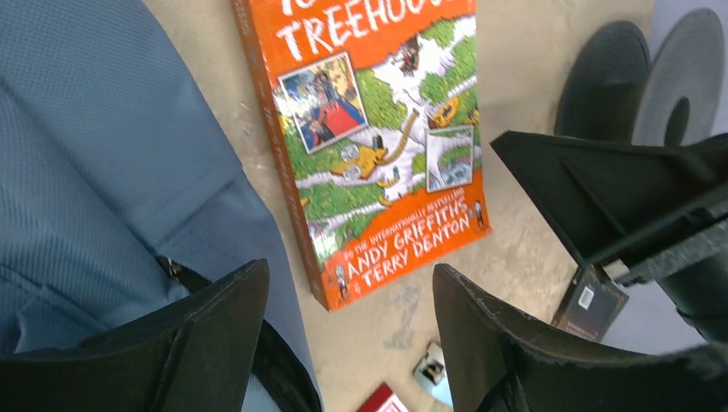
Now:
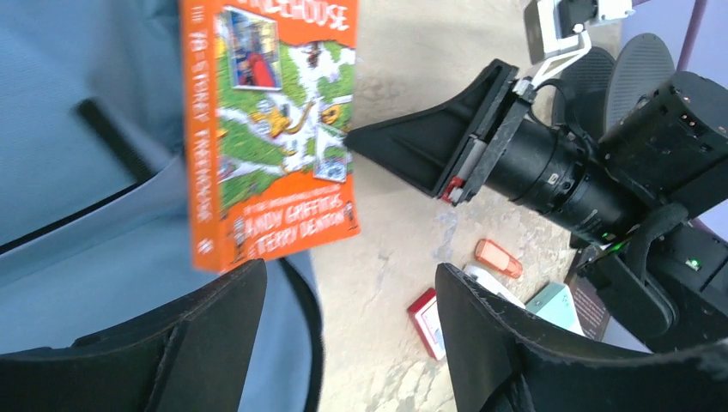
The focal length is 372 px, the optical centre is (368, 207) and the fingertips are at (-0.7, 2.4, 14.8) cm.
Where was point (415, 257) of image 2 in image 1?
[362, 355]
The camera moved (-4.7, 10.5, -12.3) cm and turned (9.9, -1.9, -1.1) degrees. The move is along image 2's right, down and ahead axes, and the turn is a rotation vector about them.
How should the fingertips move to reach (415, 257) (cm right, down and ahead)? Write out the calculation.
Same point in image 1: (362, 355)
Lens distortion: small
Without the rotation = (362, 355) rotated by (-9.9, 1.9, 1.1) degrees = (371, 436)
Shift in y = 436 - 257 = 179 px
Pixels from centre = 436 - 207 = 229 px
Depth = (focal length * move down - pixels from centre * move ahead) / shift = (372 * 10.5 - 229 * (-12.3)) / 179 = (3906 - (-2816.7)) / 179 = 6722.7 / 179 = 37.6 cm
Right of the camera = (x - centre x) * depth / focal length = (415 - 368) * 37.6 / 372 = 4.8 cm
Down from the camera = (y - centre y) * depth / focal length = (257 - 207) * 37.6 / 372 = 5.1 cm
Offset = (right, down, depth) - fingertips = (4.8, 5.1, 37.6) - (-0.7, 2.4, 14.8) = (5.5, 2.7, 22.8) cm
If I closed now, would that point be between the fingertips? no
